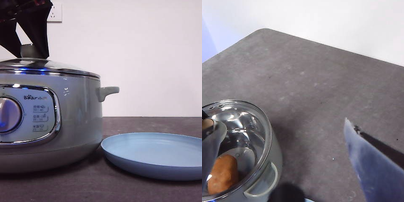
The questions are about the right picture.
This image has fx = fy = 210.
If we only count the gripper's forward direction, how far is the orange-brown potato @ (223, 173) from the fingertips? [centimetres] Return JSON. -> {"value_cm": 21.6}
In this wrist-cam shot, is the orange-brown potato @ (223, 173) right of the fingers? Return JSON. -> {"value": false}
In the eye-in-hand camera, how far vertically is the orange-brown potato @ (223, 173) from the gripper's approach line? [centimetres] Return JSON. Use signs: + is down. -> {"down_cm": 23.7}
